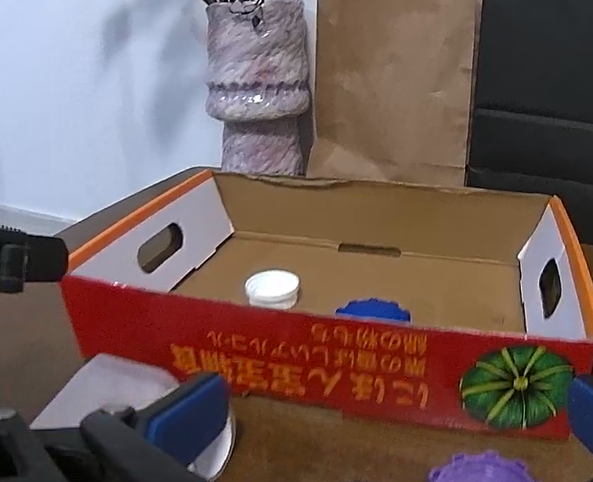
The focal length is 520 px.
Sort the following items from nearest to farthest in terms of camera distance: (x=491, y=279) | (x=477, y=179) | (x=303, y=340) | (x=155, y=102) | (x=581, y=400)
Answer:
1. (x=581, y=400)
2. (x=303, y=340)
3. (x=491, y=279)
4. (x=477, y=179)
5. (x=155, y=102)

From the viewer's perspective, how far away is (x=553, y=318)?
0.979ft

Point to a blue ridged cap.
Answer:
[373, 307]

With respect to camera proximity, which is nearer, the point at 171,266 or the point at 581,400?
the point at 581,400

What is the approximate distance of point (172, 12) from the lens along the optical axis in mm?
769

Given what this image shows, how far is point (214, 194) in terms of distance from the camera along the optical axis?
20.21 inches

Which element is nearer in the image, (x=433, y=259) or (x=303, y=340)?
(x=303, y=340)

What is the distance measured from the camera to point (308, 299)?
417mm

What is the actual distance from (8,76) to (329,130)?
84.5 centimetres

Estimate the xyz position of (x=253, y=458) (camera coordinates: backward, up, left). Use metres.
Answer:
(-0.262, -0.115, 0.027)

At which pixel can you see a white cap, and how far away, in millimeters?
(271, 288), 401 millimeters

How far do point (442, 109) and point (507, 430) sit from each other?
0.401 meters

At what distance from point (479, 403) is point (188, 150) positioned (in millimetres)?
699

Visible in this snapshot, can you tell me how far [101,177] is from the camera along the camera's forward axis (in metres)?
0.979

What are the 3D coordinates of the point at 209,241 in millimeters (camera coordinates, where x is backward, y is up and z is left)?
(-491, 0, 83)

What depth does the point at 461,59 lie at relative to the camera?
21.30 inches

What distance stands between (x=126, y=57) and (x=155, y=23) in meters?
0.091

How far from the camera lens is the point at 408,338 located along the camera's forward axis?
0.817 feet

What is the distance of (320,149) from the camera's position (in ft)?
2.202
